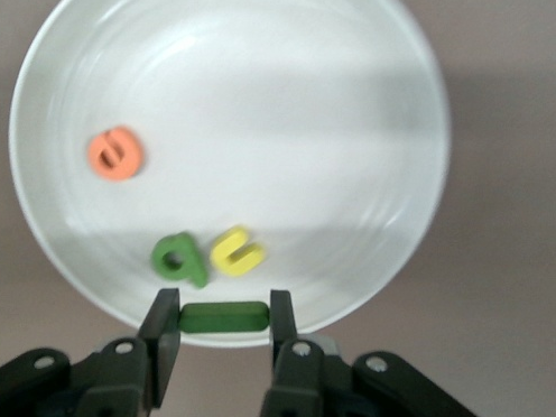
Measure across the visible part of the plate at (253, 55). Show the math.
Actual span: about 19.3 cm
Opposite edges: (10, 119), (448, 136)
Span in the image = sqrt((448 - 10)^2 + (136 - 119)^2) = 438 px
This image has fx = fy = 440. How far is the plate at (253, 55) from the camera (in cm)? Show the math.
Depth = focal length * actual span / span in the image = 440 * 19.3 / 438 = 19.4 cm
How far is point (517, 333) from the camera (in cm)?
25.9
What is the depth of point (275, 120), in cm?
21.4
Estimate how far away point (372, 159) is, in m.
0.217
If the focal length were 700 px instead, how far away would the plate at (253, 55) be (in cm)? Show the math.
Depth = focal length * actual span / span in the image = 700 * 19.3 / 438 = 30.8 cm
